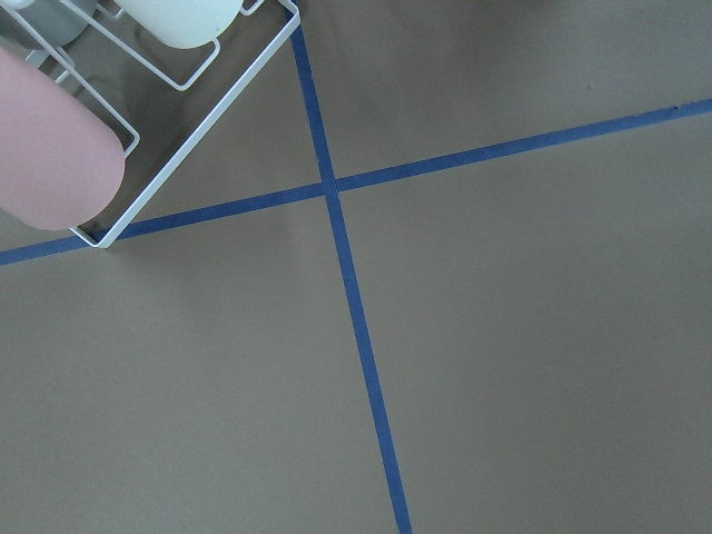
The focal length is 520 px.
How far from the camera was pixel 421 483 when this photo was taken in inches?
14.66

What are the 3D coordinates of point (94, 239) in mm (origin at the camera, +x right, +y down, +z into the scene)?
(-191, -22, 375)

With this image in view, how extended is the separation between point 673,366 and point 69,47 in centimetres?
50.2

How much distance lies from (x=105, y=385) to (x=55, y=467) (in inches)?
2.70

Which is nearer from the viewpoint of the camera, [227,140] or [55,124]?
[55,124]

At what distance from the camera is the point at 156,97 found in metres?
0.380

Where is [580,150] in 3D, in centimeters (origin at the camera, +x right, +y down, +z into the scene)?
(16.6, -8.8, 38.3)

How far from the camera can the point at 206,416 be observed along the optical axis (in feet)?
1.224

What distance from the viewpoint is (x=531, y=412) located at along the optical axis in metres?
0.375

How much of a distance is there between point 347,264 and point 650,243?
223 millimetres

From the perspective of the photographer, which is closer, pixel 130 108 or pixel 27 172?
pixel 27 172

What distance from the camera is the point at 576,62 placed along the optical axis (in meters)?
0.386

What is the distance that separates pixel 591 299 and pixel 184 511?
332 millimetres

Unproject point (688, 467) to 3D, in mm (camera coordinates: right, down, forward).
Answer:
(241, 144, 374)

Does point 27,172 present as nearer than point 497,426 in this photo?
Yes

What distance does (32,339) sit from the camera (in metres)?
0.374

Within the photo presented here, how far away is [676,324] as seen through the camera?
378 mm

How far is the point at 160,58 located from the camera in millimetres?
381

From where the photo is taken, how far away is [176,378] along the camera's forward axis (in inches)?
14.72

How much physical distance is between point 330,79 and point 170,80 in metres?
0.115

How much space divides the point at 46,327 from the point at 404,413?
0.267 metres
